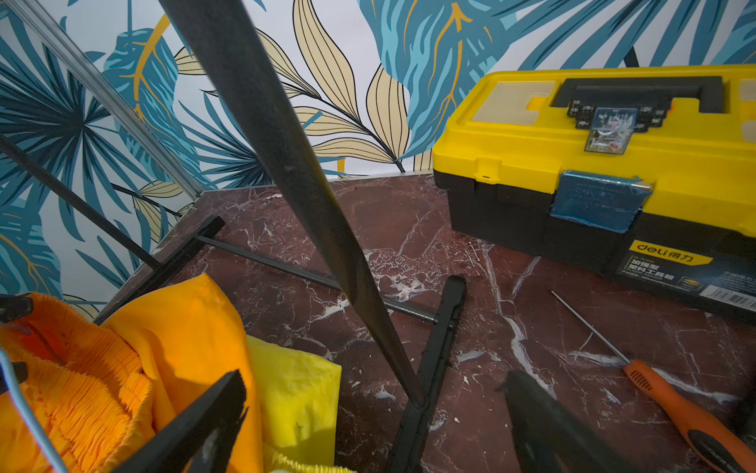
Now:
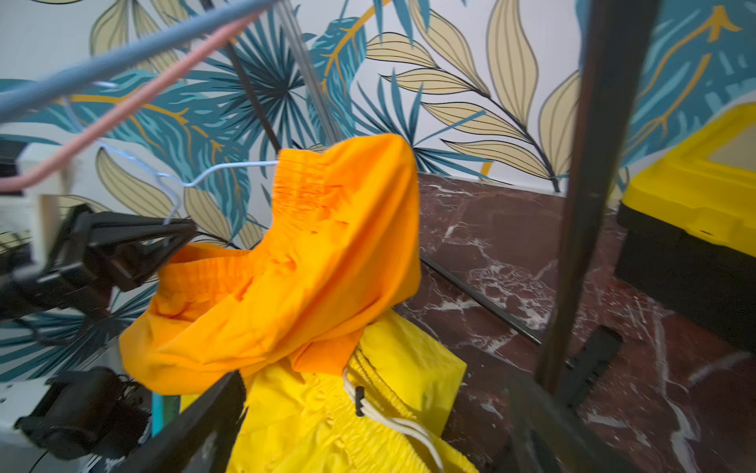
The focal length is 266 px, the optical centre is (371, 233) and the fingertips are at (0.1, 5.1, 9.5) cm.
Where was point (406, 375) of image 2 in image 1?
[273, 412]
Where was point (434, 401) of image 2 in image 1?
[312, 426]
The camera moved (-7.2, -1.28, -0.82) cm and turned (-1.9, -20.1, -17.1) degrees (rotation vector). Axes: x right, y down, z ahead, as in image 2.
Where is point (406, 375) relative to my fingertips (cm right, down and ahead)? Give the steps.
In image 1: (273, 412)
Lens distortion: small
With the camera's turn undone = (273, 412) rotated by (1.9, 20.1, 17.1) degrees = (329, 365)
Disparity in x = 329 - 406 = -77 px
Pixels from centre = 329 - 371 = -42 px
Depth = (focal length × move right - pixels from centre × move ahead) / disparity = (266 × (-7.2) - (-42) × (-0.82)) / (-77) = (-1915.2 - 34.44) / (-77) = -1949.64 / (-77) = 25.3 cm
Right of the camera ≈ 3.3 cm
Down from the camera ≈ 12.6 cm
From the fingertips = (right, down, depth) - fingertips = (3.3, 12.6, 25.3) - (0.1, 5.1, 9.5) = (3.2, 7.5, 15.8) cm
Between the fingers? no
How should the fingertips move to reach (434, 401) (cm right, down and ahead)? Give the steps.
In image 1: (312, 426)
Lens distortion: small
With the camera's turn undone = (312, 426) rotated by (1.9, 20.1, 17.1) degrees = (356, 393)
Disparity in x = 356 - 434 = -78 px
Pixels from centre = 356 - 371 = -15 px
Depth = (focal length × move right - pixels from centre × move ahead) / disparity = (266 × (-7.2) - (-15) × (-0.82)) / (-78) = (-1915.2 - 12.3) / (-78) = -1927.5 / (-78) = 24.7 cm
Right of the camera ≈ 5.8 cm
Down from the camera ≈ 14.6 cm
From the fingertips = (right, down, depth) - fingertips = (5.8, 14.6, 24.7) - (0.1, 5.1, 9.5) = (5.7, 9.5, 15.2) cm
Between the fingers? no
